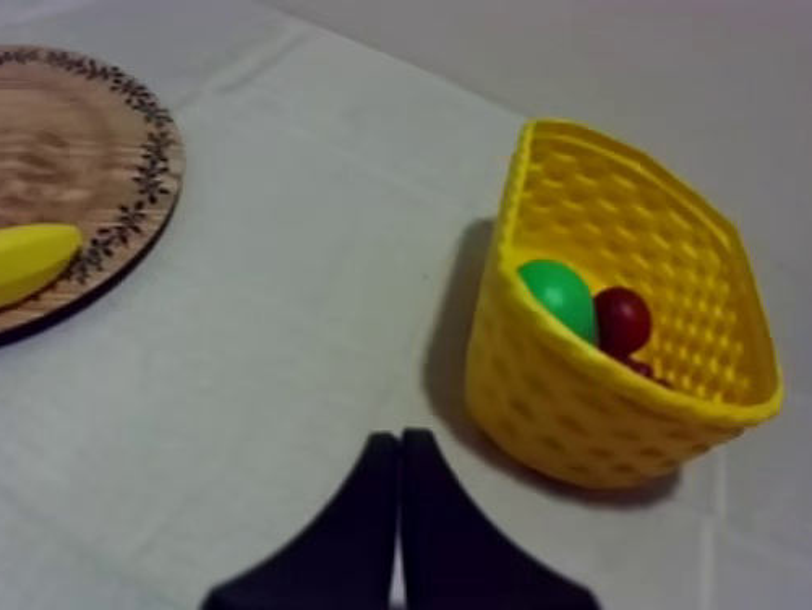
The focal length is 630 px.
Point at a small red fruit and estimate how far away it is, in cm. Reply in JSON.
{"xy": [624, 318], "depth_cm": 37.4}
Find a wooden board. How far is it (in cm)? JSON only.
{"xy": [18, 137], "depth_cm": 34.7}
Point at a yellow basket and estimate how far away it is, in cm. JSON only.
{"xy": [590, 422], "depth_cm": 28.0}
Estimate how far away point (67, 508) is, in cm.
22.4
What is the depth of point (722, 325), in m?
0.36
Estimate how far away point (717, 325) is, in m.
0.37
